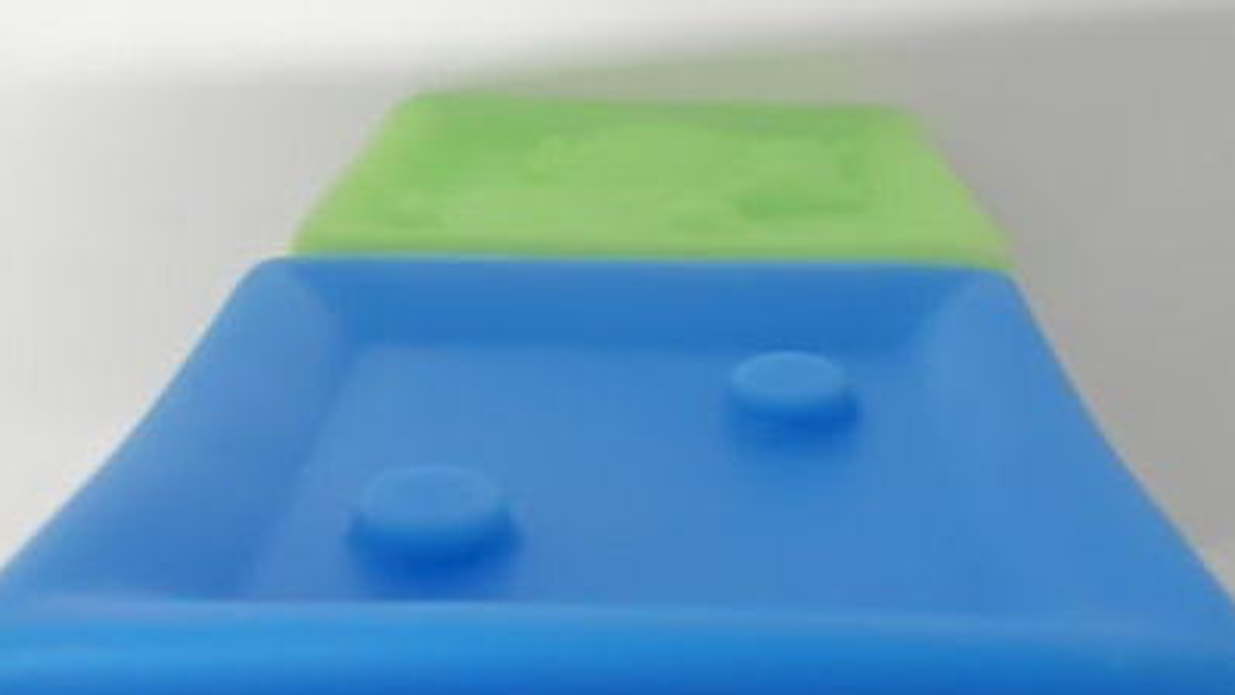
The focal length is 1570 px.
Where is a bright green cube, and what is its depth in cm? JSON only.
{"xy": [470, 172], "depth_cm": 13.2}
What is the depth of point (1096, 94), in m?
0.160
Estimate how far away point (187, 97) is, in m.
0.160
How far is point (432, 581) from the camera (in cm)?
7.5
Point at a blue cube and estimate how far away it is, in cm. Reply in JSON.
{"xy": [566, 634], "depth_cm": 6.9}
